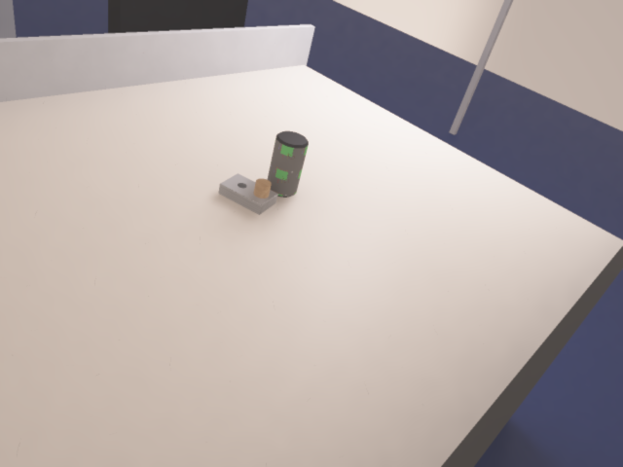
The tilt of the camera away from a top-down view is 55 degrees.
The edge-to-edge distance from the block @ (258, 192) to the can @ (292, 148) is 20 mm.
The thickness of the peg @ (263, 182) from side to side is 30 mm.
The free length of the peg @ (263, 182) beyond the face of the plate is 27 mm.
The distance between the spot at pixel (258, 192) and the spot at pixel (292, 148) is 107 mm.
